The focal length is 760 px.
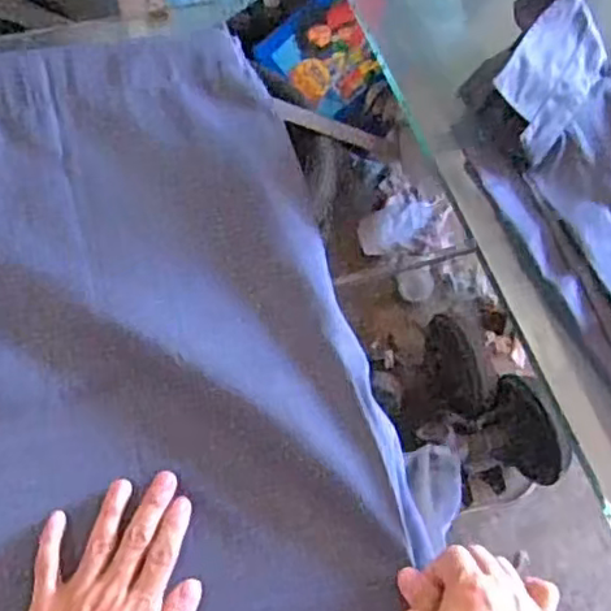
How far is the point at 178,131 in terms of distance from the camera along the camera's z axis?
0.703 meters

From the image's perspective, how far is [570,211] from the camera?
0.682 m

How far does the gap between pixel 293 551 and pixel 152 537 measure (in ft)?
0.329

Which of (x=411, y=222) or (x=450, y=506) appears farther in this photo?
(x=411, y=222)

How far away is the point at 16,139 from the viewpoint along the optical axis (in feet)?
2.276

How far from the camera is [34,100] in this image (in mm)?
706

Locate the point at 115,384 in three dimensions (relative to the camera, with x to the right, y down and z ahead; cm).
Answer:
(-15.0, 6.1, 59.8)

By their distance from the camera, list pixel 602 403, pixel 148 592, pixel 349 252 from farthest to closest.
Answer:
pixel 349 252 > pixel 602 403 > pixel 148 592

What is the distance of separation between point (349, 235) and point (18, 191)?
113.2 cm

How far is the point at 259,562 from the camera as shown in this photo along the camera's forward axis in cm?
55.1

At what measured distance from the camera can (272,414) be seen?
1.897 ft

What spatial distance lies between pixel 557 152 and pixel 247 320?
0.329 m

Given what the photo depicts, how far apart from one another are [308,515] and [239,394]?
10.3 centimetres

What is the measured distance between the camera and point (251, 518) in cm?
55.9

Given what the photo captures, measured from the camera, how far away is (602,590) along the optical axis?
1415 millimetres

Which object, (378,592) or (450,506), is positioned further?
(450,506)

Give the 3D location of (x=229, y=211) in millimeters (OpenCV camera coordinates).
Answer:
(-67, -84, 660)

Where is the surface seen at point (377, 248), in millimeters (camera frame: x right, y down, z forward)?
(165, -133, 1738)

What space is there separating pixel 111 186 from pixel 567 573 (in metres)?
1.172

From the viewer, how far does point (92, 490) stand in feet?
1.863

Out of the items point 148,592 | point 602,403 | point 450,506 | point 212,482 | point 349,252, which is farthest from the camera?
point 349,252

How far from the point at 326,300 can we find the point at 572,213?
9.53 inches

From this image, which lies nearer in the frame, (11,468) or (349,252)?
(11,468)
